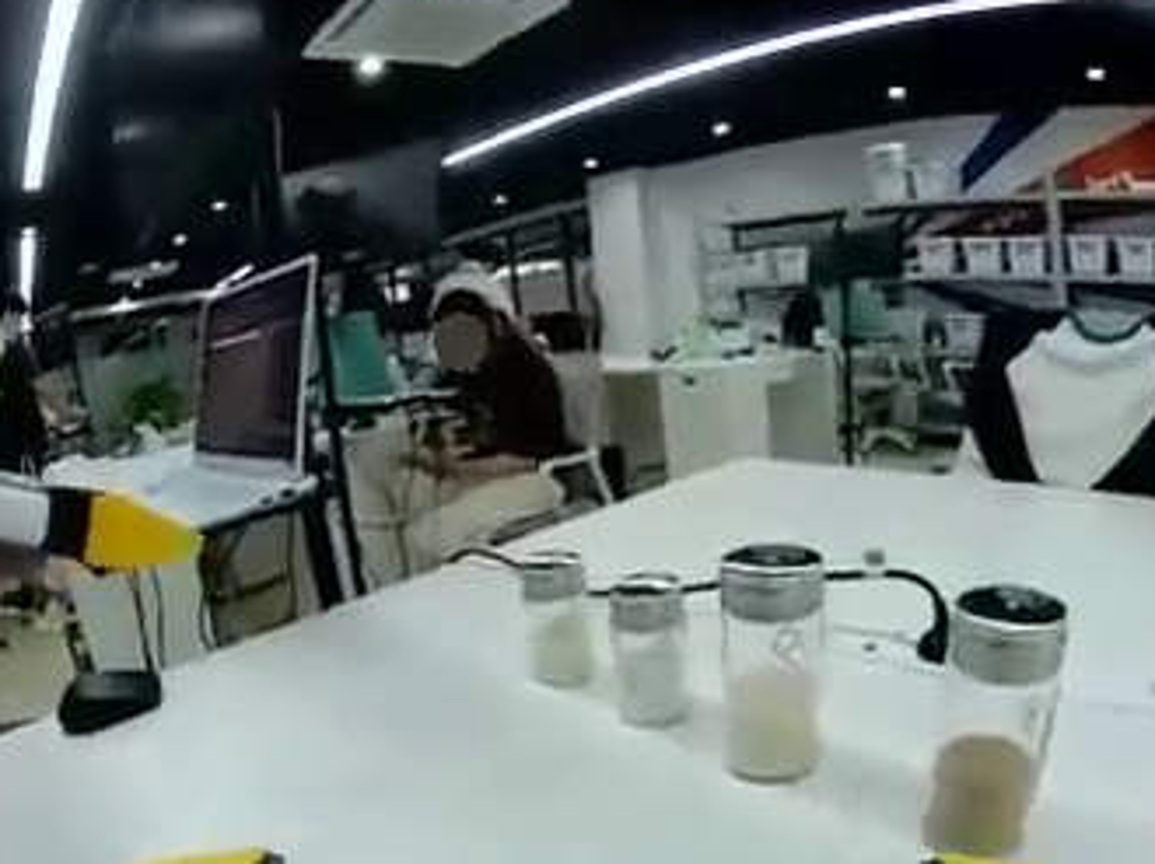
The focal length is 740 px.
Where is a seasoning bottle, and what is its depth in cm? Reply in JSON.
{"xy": [768, 585], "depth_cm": 35.8}
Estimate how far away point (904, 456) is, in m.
4.374
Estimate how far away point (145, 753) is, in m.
0.450
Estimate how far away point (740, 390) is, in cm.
360.4
